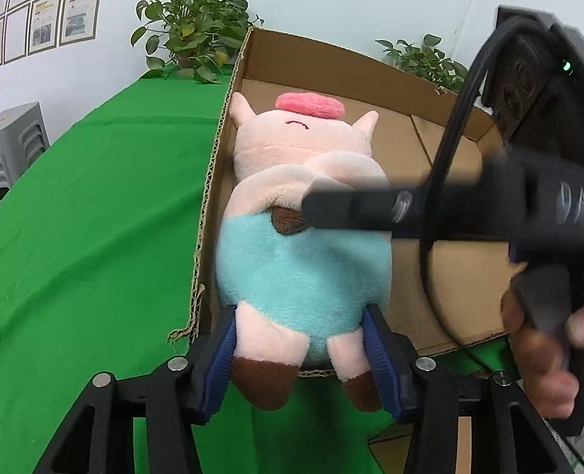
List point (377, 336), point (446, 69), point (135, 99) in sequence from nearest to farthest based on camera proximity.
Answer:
point (377, 336) → point (135, 99) → point (446, 69)

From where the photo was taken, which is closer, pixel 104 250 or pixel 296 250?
pixel 296 250

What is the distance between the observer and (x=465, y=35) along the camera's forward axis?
713 mm

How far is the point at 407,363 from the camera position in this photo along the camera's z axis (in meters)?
0.072

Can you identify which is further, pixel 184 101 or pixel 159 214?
pixel 184 101

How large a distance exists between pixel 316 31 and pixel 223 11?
1.212ft

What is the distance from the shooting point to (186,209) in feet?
0.711

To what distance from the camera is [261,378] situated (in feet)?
0.299

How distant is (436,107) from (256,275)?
0.308 meters

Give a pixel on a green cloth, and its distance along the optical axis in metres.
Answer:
(80, 241), 0.158 metres

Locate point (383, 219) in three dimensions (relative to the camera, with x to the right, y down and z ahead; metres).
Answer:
(0.027, -0.005, 0.078)

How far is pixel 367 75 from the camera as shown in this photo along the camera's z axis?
0.806ft

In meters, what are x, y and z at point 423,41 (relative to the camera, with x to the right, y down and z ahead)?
(0.513, -0.777, 0.774)

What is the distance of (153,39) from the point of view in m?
0.657

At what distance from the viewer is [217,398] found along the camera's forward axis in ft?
0.236

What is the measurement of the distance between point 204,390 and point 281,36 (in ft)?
0.909

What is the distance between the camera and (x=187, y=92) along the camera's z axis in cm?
42.5

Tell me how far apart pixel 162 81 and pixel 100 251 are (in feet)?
1.549

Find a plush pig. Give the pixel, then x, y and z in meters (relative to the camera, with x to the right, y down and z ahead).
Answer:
(303, 232), at (0.004, -0.002, 0.108)

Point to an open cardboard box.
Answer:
[471, 286]
